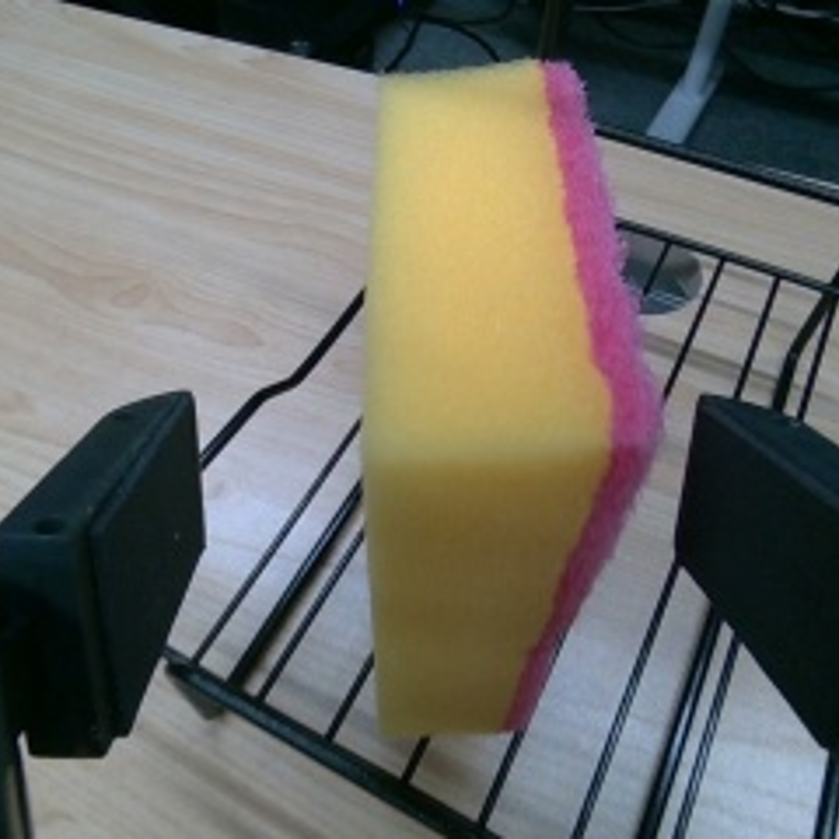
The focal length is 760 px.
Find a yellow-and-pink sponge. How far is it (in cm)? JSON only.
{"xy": [498, 403], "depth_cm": 7.6}
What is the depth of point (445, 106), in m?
0.11
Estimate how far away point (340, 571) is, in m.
0.22
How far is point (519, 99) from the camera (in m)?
0.11
